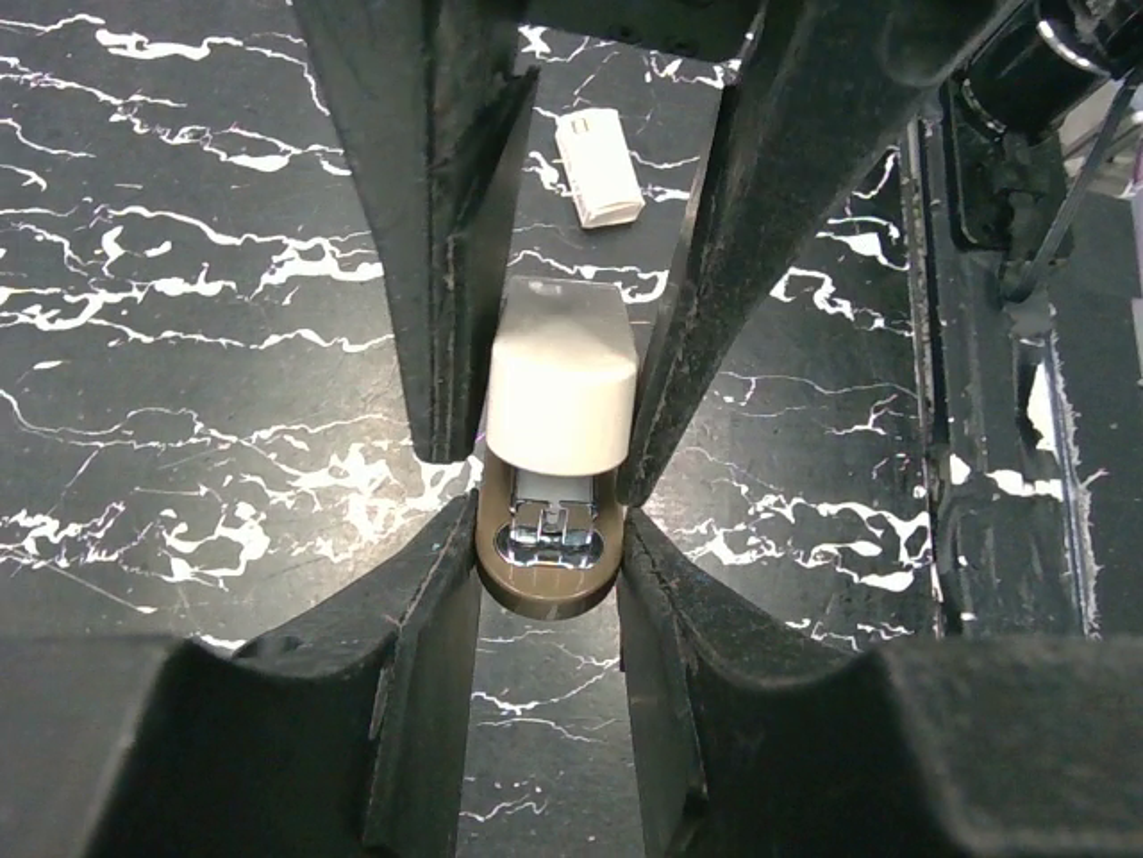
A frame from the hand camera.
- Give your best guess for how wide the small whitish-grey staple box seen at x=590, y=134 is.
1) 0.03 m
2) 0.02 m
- 1
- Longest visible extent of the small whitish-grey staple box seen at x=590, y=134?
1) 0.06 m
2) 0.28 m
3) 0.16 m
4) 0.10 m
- 1
